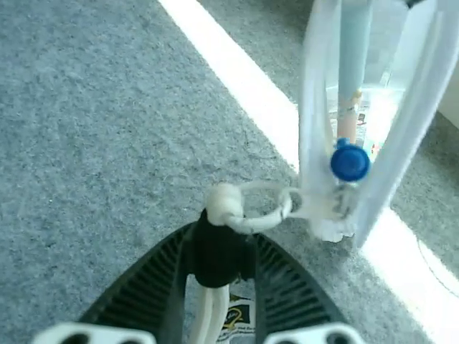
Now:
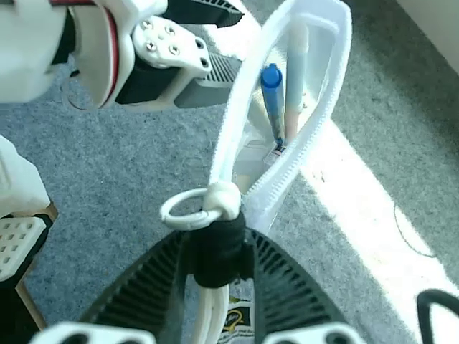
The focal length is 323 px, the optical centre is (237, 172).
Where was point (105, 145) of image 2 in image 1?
[62, 156]
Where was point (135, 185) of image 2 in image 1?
[97, 207]
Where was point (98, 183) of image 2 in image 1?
[45, 201]
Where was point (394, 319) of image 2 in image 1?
out of view
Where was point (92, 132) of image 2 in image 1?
[47, 140]
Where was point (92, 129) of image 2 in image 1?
[48, 137]
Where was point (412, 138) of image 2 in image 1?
[417, 169]
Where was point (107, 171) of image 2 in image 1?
[61, 187]
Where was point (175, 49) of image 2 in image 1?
out of view
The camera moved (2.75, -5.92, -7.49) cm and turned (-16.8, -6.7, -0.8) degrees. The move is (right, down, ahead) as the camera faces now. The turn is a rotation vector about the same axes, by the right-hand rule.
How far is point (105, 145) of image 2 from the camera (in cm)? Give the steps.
Same point in image 1: (62, 156)
Lens distortion: small
Corrected for the turn = (62, 156) rotated by (16.8, 6.7, 0.8) degrees = (101, 58)
Shift in y = 58 - 145 = -87 px
Pixels from centre = 58 - 172 = -114 px
Depth = (focal length · move down - pixels from centre · move ahead) / shift = (323 · (-5.92) - (-114) · (-7.49)) / (-87) = (-1912.16 - 853.86) / (-87) = -2766.02 / (-87) = 31.8 cm
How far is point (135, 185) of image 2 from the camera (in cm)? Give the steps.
Same point in image 1: (97, 207)
Lens distortion: small
Corrected for the turn = (97, 207) rotated by (16.8, 6.7, 0.8) degrees = (139, 110)
Shift in y = 110 - 185 = -75 px
Pixels from centre = 110 - 172 = -62 px
Depth = (focal length · move down - pixels from centre · move ahead) / shift = (323 · (-5.92) - (-62) · (-7.49)) / (-75) = (-1912.16 - 464.38) / (-75) = -2376.54 / (-75) = 31.7 cm
